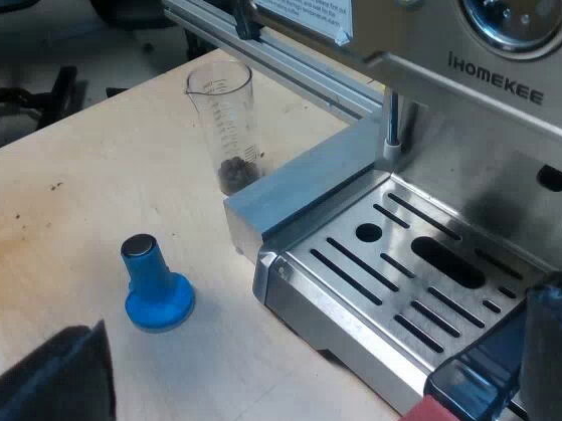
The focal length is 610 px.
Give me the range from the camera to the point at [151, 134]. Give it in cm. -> 64.7 centimeters
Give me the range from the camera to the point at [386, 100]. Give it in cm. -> 43.5 centimeters
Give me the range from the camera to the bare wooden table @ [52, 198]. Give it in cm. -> 58.6 centimeters
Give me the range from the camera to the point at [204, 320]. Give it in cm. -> 46.4 centimeters
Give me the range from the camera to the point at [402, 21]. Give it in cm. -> 23.4 centimeters
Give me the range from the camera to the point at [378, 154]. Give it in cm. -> 47.8 centimeters
